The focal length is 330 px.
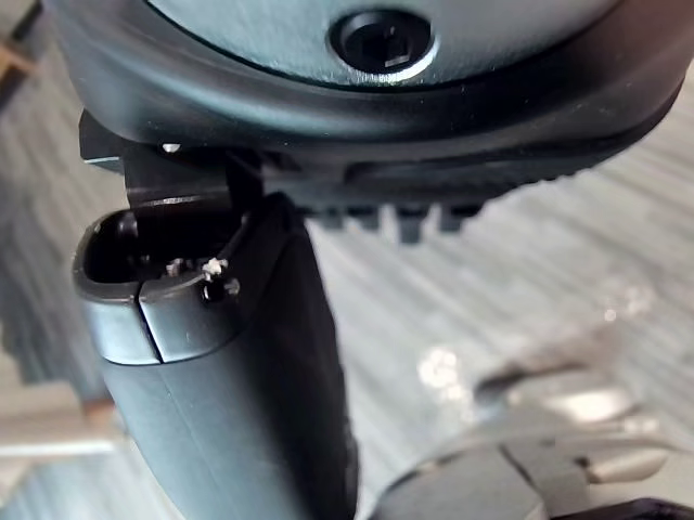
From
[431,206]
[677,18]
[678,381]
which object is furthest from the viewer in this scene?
[678,381]

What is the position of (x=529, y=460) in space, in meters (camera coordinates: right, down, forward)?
(0.130, 0.145, 0.241)

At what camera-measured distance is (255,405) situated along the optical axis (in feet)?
0.189

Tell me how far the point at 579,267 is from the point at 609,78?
2.018 feet

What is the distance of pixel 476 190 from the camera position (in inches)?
3.00

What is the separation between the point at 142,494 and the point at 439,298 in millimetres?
986

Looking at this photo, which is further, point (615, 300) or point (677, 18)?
point (615, 300)

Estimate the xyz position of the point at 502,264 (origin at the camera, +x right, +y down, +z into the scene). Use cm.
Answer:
(27.4, 0.1, 60.3)

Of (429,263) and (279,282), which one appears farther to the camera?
(429,263)

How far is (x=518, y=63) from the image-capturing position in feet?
0.168

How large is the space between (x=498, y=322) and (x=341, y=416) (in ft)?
1.917

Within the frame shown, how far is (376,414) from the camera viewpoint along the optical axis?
66.1cm

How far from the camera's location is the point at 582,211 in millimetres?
566

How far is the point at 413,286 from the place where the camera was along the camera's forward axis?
65.6 centimetres

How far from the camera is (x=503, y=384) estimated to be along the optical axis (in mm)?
587

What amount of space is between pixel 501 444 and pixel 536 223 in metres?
0.437

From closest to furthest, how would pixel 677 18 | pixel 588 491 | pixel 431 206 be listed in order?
pixel 677 18
pixel 431 206
pixel 588 491

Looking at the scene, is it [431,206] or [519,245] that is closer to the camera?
[431,206]

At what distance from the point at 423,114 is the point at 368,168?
0.72 inches

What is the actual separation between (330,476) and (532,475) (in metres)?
0.220

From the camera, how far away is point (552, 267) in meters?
0.574

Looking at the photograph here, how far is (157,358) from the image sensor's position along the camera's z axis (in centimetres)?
5.0

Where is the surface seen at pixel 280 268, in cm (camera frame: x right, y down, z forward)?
(-1.4, 0.1, 6.3)
